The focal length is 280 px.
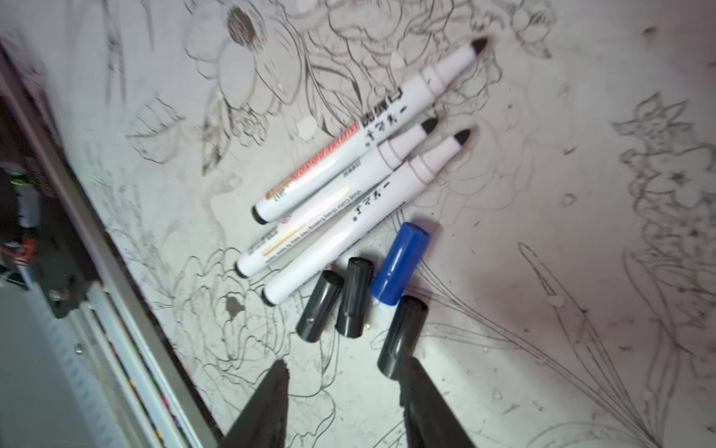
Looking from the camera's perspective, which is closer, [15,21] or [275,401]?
[275,401]

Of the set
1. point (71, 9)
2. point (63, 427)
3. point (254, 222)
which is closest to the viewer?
point (254, 222)

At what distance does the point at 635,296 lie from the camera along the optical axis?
4.28 inches

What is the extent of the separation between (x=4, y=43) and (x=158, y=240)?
0.815 feet

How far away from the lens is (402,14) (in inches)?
4.75

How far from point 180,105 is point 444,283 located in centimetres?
18.2

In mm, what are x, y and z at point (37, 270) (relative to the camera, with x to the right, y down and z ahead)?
(-281, 38, 235)

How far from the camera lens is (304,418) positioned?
171 millimetres

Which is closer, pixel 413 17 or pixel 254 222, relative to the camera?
pixel 413 17

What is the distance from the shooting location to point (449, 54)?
0.110m

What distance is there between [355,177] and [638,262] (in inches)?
4.23

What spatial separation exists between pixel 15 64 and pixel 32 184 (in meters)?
0.109

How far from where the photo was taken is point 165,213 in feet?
0.624

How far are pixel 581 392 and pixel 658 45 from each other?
11.9 cm

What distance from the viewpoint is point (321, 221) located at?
13.8 cm

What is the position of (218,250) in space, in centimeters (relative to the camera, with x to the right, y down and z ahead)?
(-8.9, 1.5, 17.7)

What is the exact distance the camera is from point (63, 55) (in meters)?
0.208

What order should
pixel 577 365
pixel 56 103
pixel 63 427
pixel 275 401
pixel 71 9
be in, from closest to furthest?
1. pixel 275 401
2. pixel 577 365
3. pixel 71 9
4. pixel 56 103
5. pixel 63 427

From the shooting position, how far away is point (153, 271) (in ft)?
0.666

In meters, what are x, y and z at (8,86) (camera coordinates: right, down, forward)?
(-0.319, -0.118, 0.238)

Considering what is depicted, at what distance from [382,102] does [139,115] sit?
177 millimetres

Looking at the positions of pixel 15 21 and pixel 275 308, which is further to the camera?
pixel 15 21

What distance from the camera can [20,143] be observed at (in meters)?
0.234
